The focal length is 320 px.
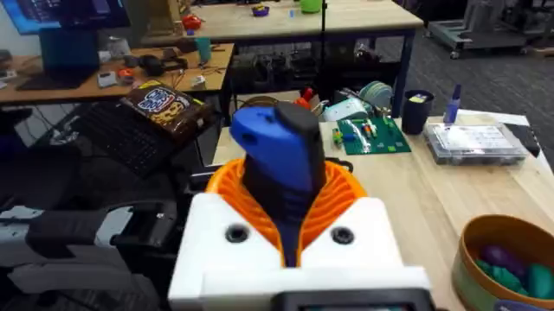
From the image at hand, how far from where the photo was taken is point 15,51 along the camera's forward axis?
2079mm

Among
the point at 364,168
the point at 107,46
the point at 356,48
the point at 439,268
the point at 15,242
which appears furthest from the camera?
the point at 356,48

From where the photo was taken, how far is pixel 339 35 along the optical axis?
6.741 feet

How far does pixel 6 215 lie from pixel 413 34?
221.9 centimetres

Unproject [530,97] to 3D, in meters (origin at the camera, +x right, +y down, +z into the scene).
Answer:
(2.141, -0.462, 2.712)

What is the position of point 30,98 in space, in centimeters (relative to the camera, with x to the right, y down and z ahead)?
(-111.3, -23.6, 140.5)

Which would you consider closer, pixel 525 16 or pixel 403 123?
pixel 403 123

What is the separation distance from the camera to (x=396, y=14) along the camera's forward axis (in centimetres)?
219.5

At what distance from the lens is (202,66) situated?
5.227 ft

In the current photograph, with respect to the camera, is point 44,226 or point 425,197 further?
point 425,197

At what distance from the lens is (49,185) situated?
1.425 meters

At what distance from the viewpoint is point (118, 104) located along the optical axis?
1.017m

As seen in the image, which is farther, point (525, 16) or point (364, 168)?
point (525, 16)

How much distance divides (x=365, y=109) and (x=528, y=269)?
65.9 centimetres

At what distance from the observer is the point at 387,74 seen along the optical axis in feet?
7.301

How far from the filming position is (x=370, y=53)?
7.998 ft

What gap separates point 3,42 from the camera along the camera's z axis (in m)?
2.017

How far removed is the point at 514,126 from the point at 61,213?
1483mm

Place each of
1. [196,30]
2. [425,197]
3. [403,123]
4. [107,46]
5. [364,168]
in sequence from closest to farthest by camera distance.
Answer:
[425,197] < [364,168] < [403,123] < [107,46] < [196,30]

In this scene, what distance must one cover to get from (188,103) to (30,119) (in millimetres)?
2174

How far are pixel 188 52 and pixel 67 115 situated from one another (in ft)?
5.471

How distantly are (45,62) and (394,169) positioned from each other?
1.866 meters

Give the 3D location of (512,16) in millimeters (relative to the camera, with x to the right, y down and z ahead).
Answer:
(2797, -1628, 3821)
